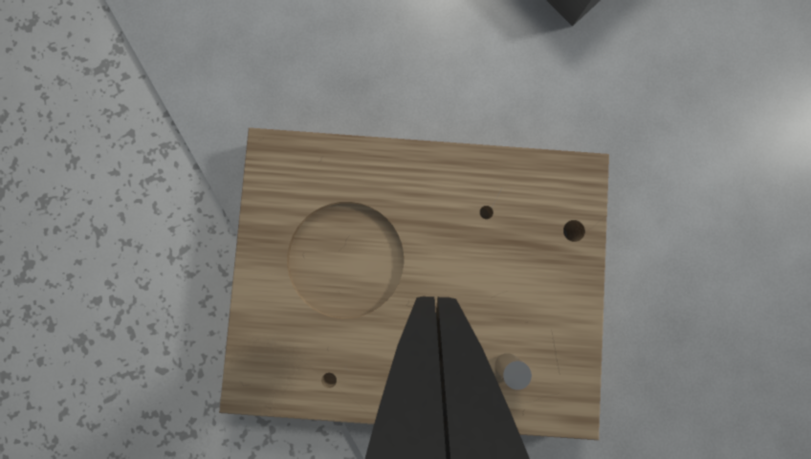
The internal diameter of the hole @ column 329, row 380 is 0.5 cm.
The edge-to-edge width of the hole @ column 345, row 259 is 4.2 cm.
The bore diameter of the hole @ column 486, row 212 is 0.5 cm.
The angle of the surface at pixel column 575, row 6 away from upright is 0°.
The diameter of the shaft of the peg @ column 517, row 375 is 0.9 cm.
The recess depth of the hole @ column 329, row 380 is 0.6 cm.
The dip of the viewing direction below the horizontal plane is 85°.
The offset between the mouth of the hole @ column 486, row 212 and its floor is 0.8 cm.
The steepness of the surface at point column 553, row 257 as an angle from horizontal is 0°.
